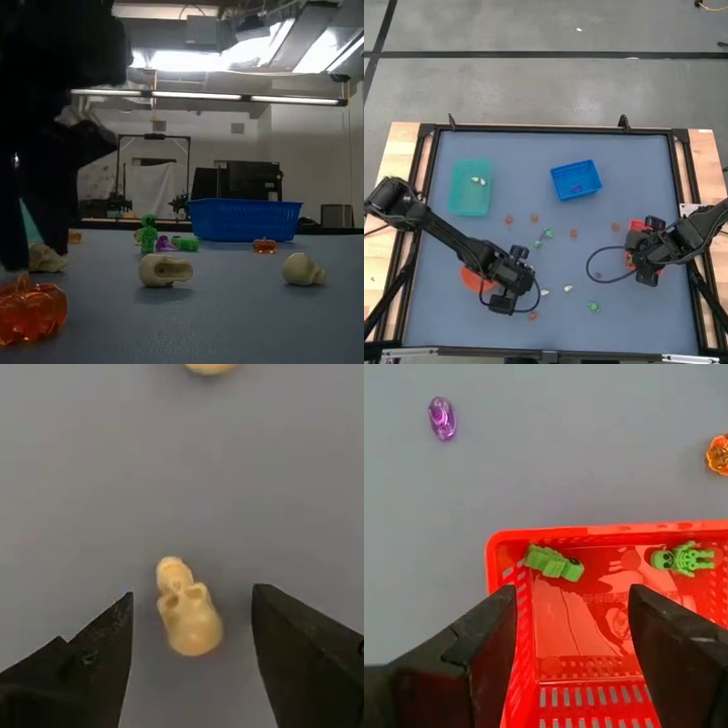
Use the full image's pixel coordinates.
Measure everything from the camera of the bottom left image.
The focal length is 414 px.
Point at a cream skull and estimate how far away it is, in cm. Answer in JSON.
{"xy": [185, 611], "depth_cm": 9.8}
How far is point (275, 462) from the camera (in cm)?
10.8
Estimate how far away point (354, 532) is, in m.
0.107
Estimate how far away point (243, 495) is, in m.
0.108
